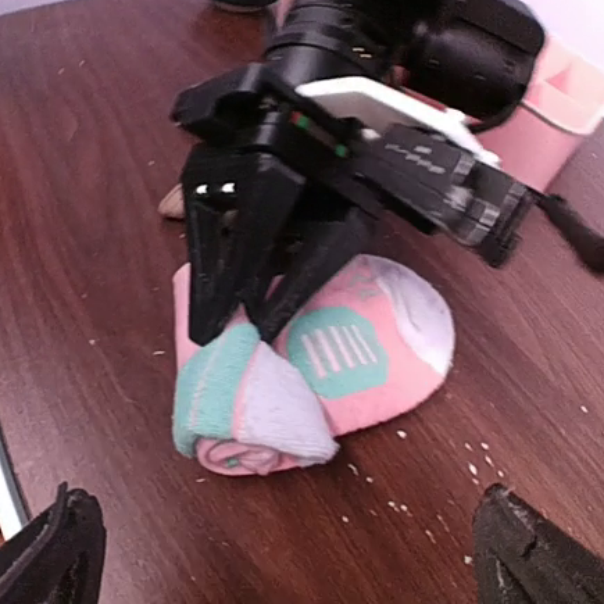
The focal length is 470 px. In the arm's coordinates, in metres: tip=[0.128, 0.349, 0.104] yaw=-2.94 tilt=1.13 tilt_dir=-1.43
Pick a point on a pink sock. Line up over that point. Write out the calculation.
Pink sock: pixel (363, 340)
Spot straight below the gripper: (256, 561)
Offset right in the picture ≈ 0.048 m
Offset up in the picture ≈ 0.099 m
Picture right, in the arm's axes = (cos(yaw), sin(yaw)) = (cos(-2.94), sin(-2.94)) = (-0.980, -0.200)
Picture up, in the arm's axes = (-sin(yaw), cos(yaw)) = (0.200, -0.980)
Move = offset right × picture right + offset up × picture up = 0.048 × (-0.980, -0.200) + 0.099 × (0.200, -0.980) = (-0.027, -0.107) m
Goal = tip + move = (0.128, 0.349) + (-0.027, -0.107) = (0.101, 0.242) m
Length of the move = √((-0.027)² + (-0.107)²) = 0.110 m
Lined up before the move (within 0.02 m)? 0.110 ≥ 0.02, so no
